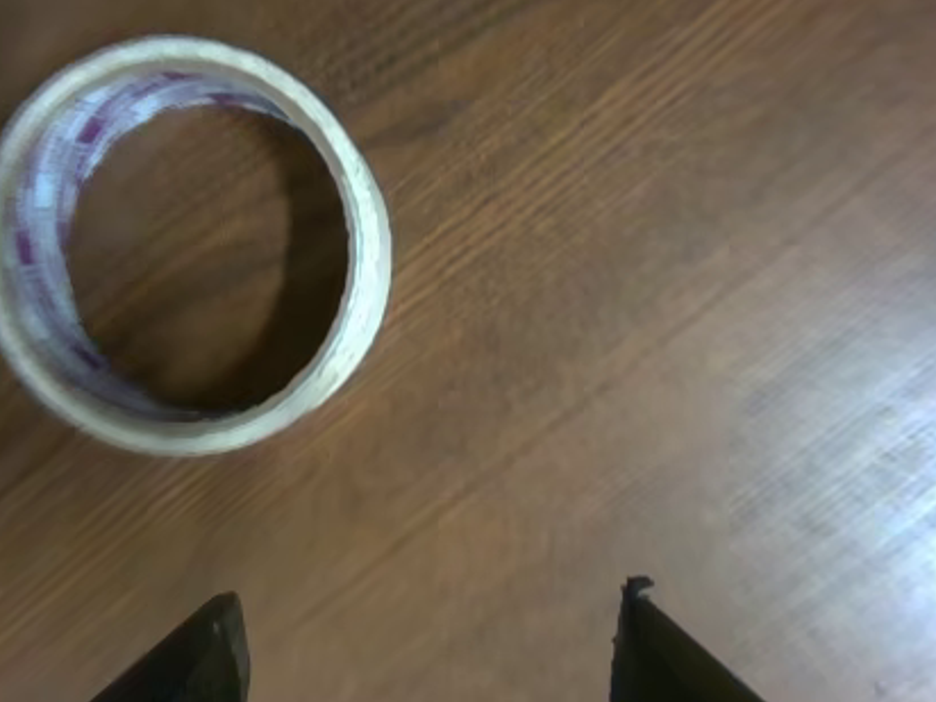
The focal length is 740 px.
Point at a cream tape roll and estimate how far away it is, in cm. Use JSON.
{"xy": [153, 76], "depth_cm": 16.2}
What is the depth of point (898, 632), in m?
0.18
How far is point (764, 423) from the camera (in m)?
0.18
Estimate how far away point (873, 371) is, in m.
0.18
